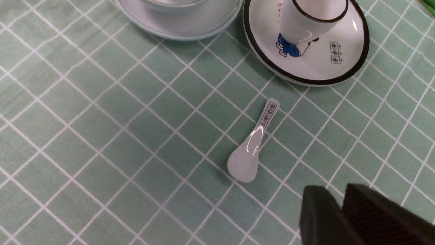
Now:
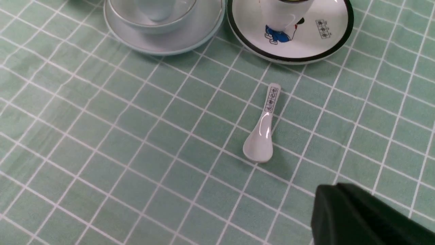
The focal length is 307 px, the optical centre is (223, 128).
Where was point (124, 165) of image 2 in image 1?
[96, 150]
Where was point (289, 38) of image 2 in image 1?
[299, 54]
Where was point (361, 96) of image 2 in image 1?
[354, 133]
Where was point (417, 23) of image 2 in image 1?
[425, 71]
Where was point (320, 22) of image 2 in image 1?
[334, 45]
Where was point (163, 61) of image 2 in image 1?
[164, 43]
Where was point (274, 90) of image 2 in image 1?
[272, 105]
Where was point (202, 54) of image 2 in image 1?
[206, 46]
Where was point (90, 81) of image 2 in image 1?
[77, 45]
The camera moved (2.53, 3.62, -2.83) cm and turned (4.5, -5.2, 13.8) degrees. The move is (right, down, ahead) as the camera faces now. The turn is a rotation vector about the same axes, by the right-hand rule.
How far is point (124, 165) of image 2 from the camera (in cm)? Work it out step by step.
Same point in image 1: (96, 150)
Lens distortion: small
Corrected for the turn = (96, 150) rotated by (-4.5, 5.2, -13.8) degrees = (137, 199)
Shift in y = 199 − 165 = 34 px
Pixels from centre = 199 − 128 = 71 px
Depth = (focal length × move down − pixels from centre × move ahead) / shift = (307 × 3.62 − 71 × (-2.83)) / 34 = (1111.34 − (-200.93)) / 34 = 1312.27 / 34 = 38.6 cm
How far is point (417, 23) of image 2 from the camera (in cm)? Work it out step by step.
Same point in image 1: (425, 71)
Lens distortion: small
Corrected for the turn = (425, 71) rotated by (-4.5, 5.2, -13.8) degrees = (445, 41)
Shift in x = 445 − 417 = 28 px
Pixels from centre = 445 − 223 = 222 px
Depth = (focal length × move right − pixels from centre × move ahead) / shift = (307 × 2.53 − 222 × (-2.83)) / 28 = (776.71 − (-628.26)) / 28 = 1404.97 / 28 = 50.2 cm
